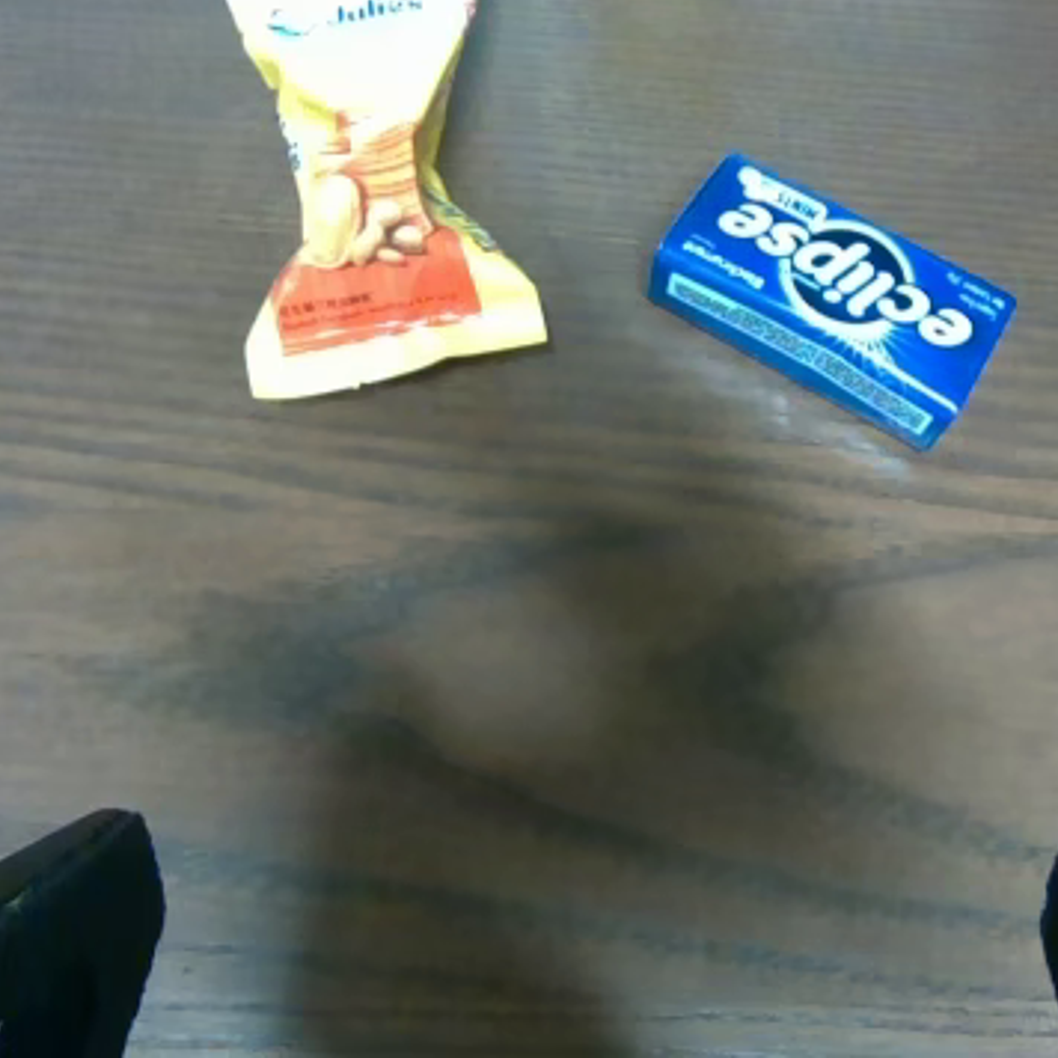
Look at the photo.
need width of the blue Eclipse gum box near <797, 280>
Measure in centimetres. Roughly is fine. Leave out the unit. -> 4
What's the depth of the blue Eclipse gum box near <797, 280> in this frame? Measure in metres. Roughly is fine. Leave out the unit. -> 0.22
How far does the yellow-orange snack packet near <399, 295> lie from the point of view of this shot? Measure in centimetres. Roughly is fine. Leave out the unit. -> 21
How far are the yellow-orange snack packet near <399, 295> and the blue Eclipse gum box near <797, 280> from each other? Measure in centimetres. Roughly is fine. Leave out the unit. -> 9
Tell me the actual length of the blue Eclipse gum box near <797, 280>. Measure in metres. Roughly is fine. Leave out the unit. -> 0.08
